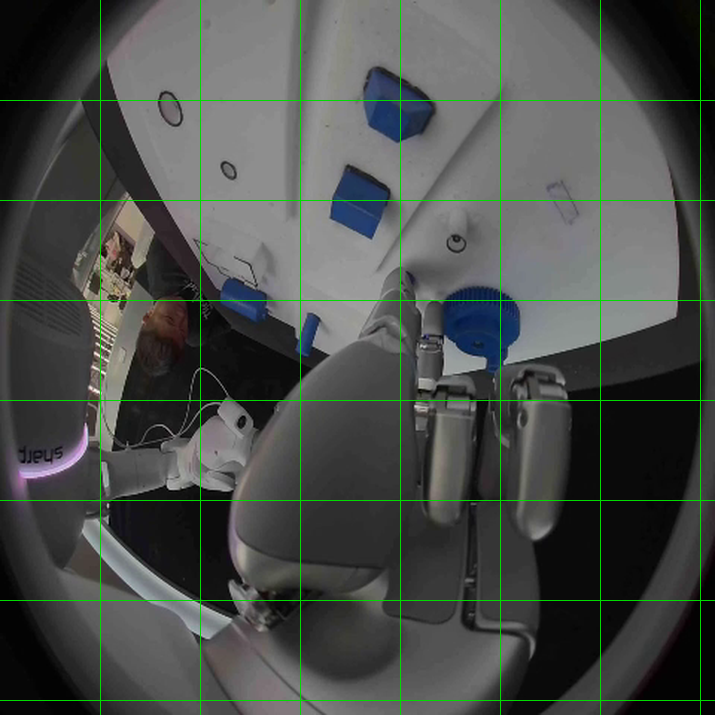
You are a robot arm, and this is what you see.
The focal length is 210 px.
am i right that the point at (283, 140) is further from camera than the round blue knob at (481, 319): No.
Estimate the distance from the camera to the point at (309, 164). 8 centimeters.
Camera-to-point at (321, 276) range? 16 centimeters.
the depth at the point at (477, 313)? 12 centimeters.
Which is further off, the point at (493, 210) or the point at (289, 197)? The point at (289, 197).
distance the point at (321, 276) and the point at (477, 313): 12 centimeters.
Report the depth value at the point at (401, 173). 7 centimeters.
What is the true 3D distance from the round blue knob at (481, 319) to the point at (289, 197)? 13 centimeters.
